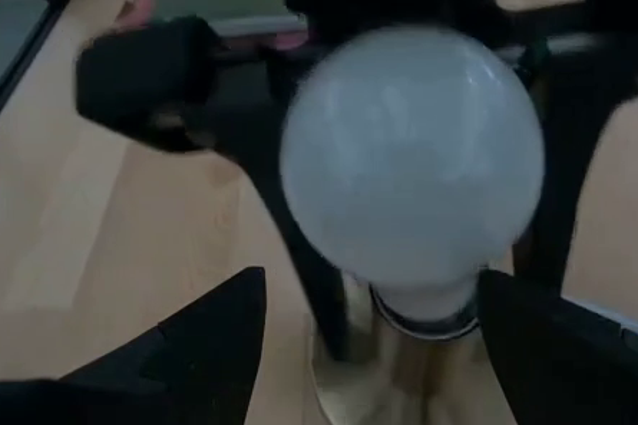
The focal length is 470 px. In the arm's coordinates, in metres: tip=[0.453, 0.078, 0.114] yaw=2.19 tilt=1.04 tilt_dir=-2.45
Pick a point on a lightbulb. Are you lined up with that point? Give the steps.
Lightbulb: at (409, 161)
Going straight down, the gripper lands at: (383, 414)
Error right in the image ≈ 0.009 m
Error up in the image ≈ 0.017 m
Image right, in the arm's axes = (cos(yaw), sin(yaw)) = (cos(2.19), sin(2.19)) = (-0.580, 0.814)
Image up, in the arm's axes = (-sin(yaw), cos(yaw)) = (-0.814, -0.580)
Move = error right · image right + error up · image up = 0.009 · (-0.580, 0.814) + 0.017 · (-0.814, -0.580) = (-0.019, -0.003) m
Target = tip + move = (0.453, 0.078) + (-0.019, -0.003) = (0.434, 0.075) m
Length of the move = √((-0.019)² + (-0.003)²) = 0.019 m
Lined up (within 0.02 m)? 0.019 < 0.02, so yes
